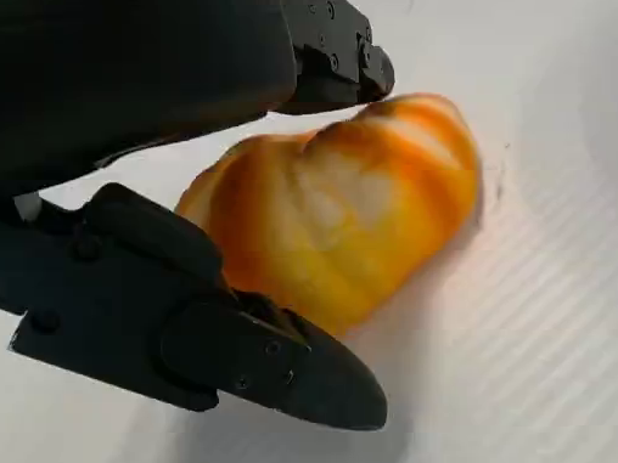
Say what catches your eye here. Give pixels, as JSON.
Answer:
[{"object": "bread", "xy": [358, 208]}]

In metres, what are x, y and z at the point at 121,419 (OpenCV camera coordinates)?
(-0.076, 0.076, 0.192)

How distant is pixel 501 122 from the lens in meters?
0.19

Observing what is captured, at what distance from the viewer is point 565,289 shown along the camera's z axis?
0.452 ft

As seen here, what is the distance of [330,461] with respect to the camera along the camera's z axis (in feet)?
0.46

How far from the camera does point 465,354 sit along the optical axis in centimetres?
14.0

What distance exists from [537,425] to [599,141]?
10.2 centimetres

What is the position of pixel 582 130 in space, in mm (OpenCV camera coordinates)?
(98, -37, 172)

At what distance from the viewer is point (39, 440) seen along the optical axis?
0.21 metres

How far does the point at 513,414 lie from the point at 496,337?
0.02 metres

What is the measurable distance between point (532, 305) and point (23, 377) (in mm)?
240

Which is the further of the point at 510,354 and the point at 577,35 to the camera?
the point at 577,35

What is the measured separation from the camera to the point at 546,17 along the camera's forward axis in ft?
0.74

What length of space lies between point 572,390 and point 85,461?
0.574 ft

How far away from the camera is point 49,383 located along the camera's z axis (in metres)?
0.23

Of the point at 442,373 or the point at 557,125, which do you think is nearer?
the point at 442,373

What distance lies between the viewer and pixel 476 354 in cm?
13.8

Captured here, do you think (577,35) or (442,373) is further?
(577,35)
